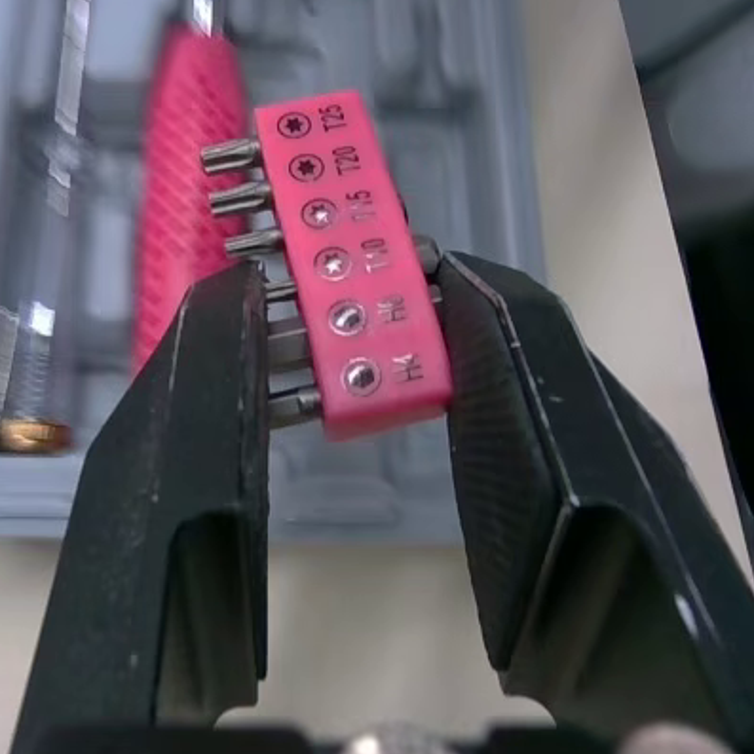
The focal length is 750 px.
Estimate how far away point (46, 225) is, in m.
0.169
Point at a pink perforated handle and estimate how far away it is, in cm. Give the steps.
Position in the image: (378, 354)
Endpoints: (291, 277), (415, 248)
Apparent size = sqrt((415 - 291)**2 + (277 - 248)**2) = 127 px
True size ~ 1.6 cm
Depth = focal length * true size / apparent size = 750 * 1.6 / 127 = 9.4 cm
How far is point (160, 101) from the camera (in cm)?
17.2
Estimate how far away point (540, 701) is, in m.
0.069
